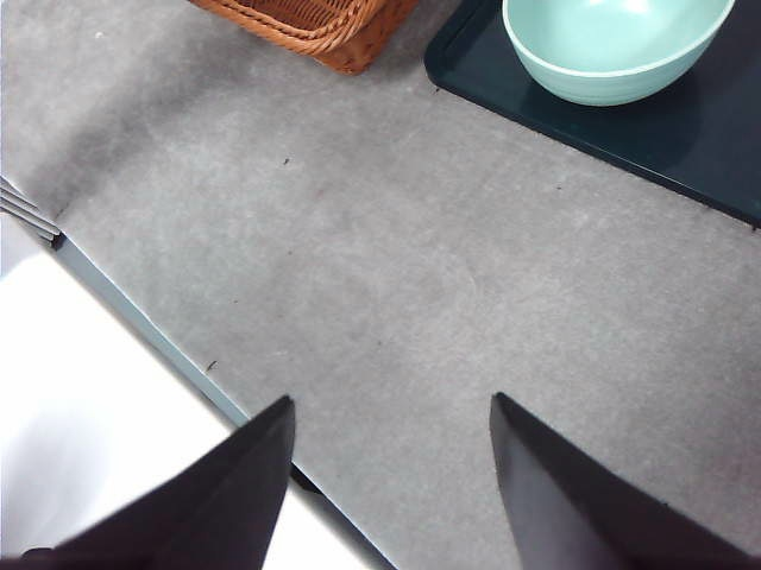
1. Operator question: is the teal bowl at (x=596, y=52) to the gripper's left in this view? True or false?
false
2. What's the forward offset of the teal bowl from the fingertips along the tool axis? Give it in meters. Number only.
0.272
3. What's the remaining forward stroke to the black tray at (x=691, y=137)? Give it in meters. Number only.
0.213
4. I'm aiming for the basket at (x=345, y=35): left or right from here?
left
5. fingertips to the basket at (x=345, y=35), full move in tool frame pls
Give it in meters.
0.029 left, then 0.096 up, then 0.275 forward
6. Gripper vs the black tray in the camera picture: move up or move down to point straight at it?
up
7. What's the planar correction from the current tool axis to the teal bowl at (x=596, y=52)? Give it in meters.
0.132 right, then 0.085 up
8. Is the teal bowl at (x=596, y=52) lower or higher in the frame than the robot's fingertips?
higher
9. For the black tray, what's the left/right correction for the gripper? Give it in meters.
0.172 right
